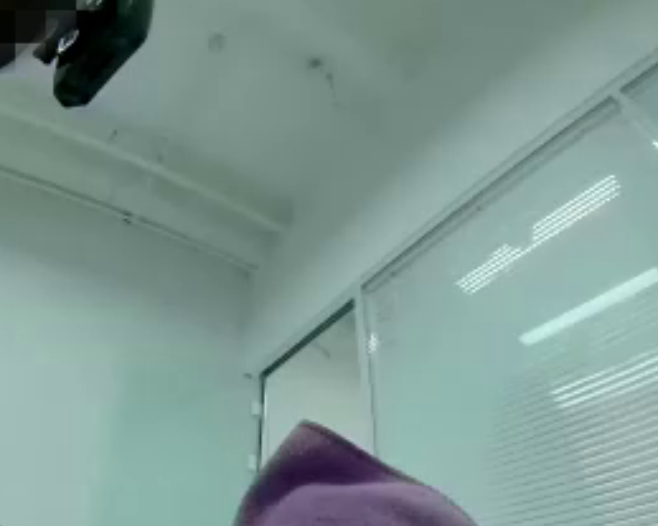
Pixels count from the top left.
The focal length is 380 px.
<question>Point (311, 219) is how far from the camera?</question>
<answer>263.4 centimetres</answer>
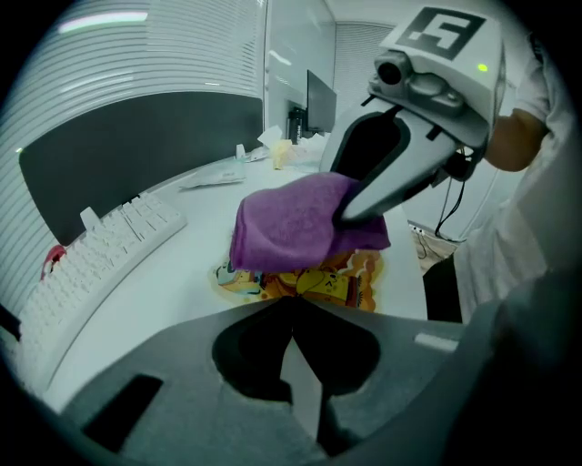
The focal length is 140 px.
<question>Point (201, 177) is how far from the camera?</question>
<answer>31.0 centimetres</answer>
